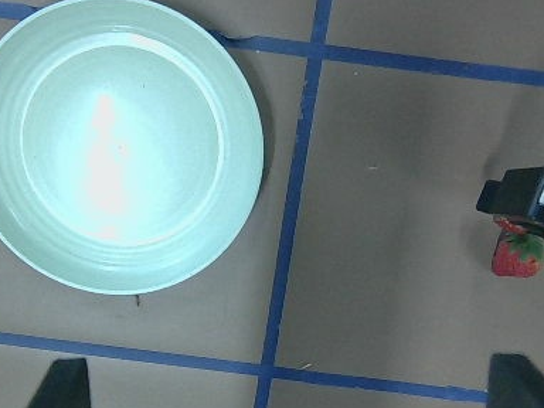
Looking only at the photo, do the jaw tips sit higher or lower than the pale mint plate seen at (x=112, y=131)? lower
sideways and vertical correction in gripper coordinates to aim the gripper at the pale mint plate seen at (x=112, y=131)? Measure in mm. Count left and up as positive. [+103, +31]
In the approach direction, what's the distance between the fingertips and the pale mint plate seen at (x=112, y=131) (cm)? 29.8
